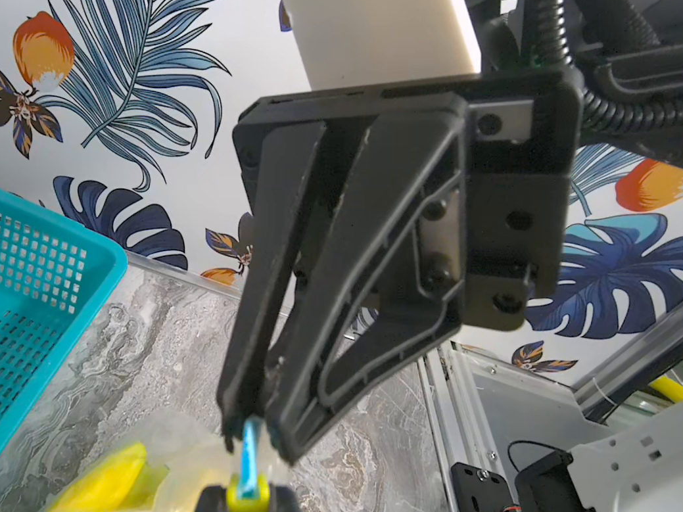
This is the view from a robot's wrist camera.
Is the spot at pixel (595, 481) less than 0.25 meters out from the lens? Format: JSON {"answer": false}
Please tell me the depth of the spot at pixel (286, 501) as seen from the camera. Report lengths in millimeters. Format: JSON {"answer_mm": 86}
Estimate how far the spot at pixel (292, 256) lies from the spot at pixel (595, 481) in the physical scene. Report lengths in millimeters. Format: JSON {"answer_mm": 392}
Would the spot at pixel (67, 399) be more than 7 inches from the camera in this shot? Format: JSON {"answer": true}
